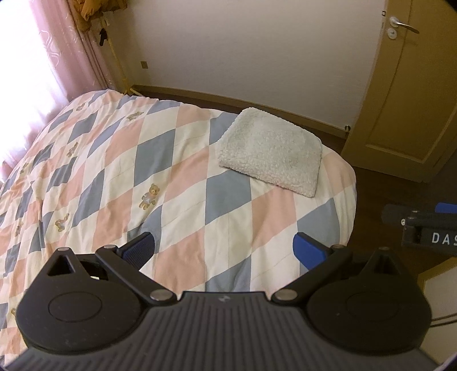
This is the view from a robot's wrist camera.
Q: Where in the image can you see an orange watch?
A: I can't spot any orange watch.
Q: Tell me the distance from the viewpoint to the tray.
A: This photo doesn't show any tray.
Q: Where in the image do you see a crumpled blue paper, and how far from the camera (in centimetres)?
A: There isn't a crumpled blue paper in this view.
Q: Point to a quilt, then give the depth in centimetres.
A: (119, 171), 61.9 centimeters
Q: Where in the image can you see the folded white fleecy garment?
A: (271, 155)
